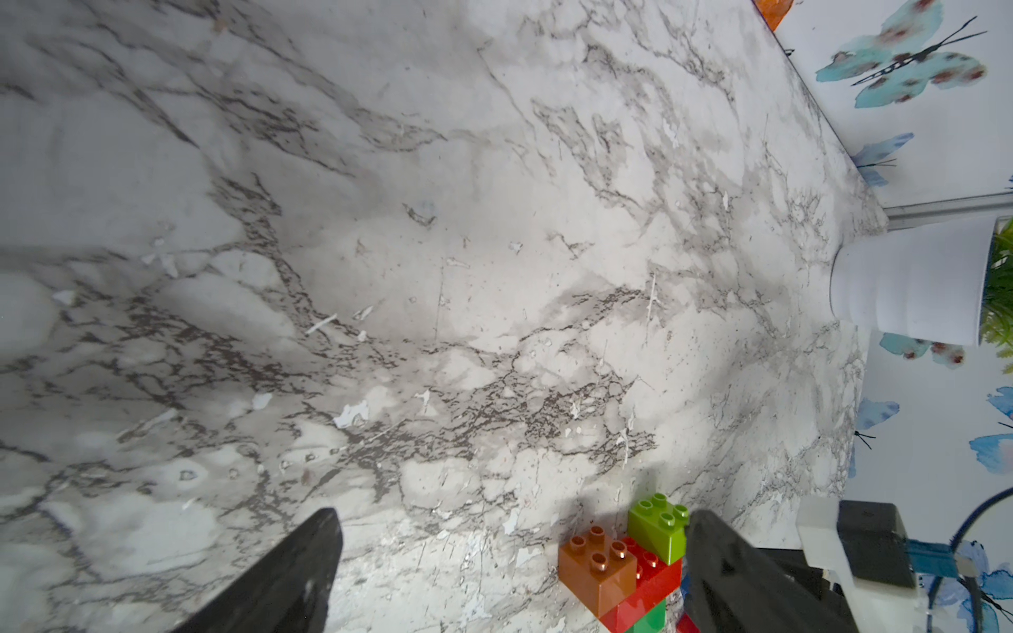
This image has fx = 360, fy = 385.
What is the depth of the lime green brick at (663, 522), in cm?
23.1
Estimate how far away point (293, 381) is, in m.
0.129
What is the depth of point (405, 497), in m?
0.157
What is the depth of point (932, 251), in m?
0.360
